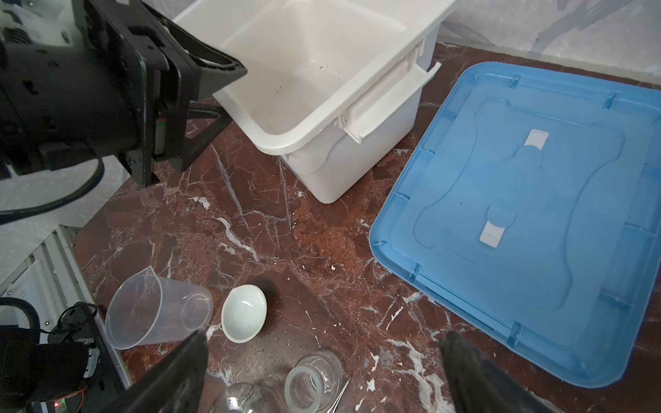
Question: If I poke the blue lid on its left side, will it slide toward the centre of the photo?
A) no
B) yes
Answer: A

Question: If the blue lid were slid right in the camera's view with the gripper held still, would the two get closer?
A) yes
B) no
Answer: B

